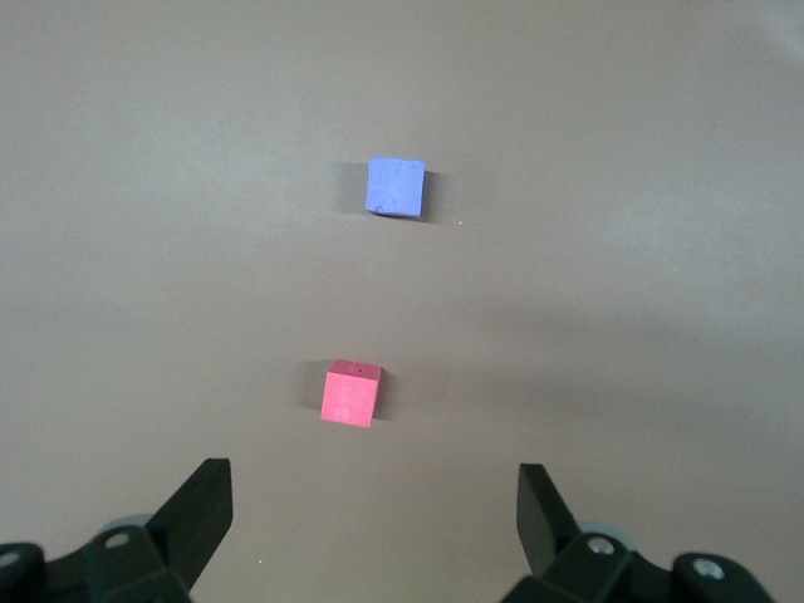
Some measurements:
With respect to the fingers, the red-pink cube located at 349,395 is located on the left.
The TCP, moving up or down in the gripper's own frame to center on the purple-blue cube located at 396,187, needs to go 6.3 inches up.
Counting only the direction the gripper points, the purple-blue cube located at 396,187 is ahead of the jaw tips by 15.3 inches.
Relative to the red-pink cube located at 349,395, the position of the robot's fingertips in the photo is lower.
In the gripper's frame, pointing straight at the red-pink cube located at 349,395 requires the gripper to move down.
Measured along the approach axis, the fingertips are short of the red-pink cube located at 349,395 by 15.8 inches.
